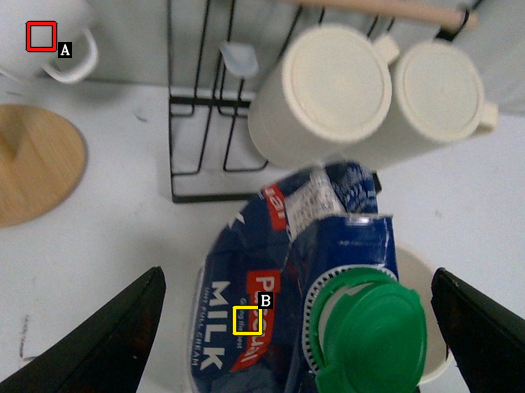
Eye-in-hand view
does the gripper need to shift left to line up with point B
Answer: Yes
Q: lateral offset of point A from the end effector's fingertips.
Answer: Left 14.3 centimeters
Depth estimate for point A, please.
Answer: Around 19.7 centimeters
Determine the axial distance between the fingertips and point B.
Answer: Around 1.8 centimeters
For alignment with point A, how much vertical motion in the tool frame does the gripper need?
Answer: Up 5.7 centimeters
